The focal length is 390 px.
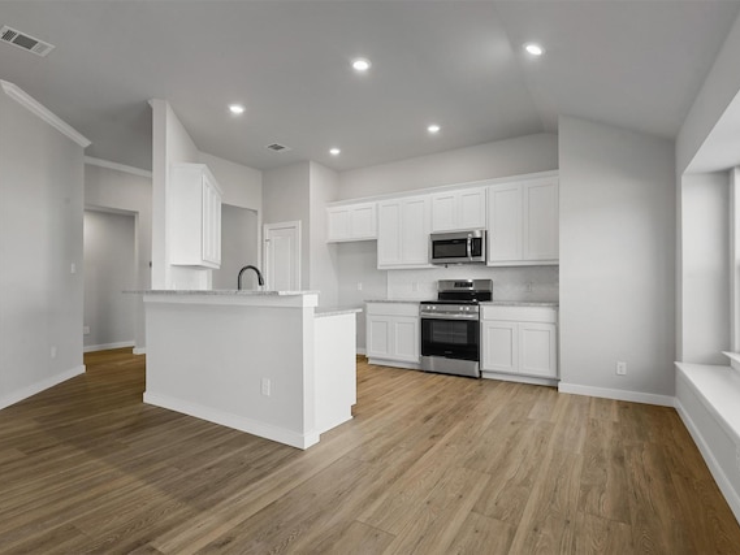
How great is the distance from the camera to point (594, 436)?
2.76m

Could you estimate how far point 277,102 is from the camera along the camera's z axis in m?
4.04

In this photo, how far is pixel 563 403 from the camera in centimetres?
352

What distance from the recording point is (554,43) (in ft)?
8.58

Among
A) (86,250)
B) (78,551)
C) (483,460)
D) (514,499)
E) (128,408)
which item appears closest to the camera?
(78,551)

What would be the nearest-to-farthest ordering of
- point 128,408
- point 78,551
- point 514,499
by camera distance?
point 78,551 < point 514,499 < point 128,408

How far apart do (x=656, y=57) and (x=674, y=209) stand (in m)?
1.58

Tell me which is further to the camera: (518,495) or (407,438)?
(407,438)

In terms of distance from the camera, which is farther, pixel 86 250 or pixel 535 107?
pixel 86 250

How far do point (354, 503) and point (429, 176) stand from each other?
15.0ft

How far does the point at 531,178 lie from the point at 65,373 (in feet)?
19.1

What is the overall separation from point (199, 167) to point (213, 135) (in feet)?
3.48

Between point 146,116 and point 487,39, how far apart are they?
12.0 ft

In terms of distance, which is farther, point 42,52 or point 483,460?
point 42,52

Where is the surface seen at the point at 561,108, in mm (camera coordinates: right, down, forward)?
(1828, -1613, 3703)

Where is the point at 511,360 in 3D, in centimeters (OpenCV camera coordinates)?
(157, 92, 429)

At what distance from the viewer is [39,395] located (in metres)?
4.02

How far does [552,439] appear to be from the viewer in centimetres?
270

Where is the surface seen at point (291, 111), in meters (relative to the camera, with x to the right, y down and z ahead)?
(-0.83, -1.79, 4.26)

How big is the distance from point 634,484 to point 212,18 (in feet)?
12.8

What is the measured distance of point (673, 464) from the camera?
90.4 inches

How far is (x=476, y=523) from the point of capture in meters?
1.77

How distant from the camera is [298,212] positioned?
6.02 m
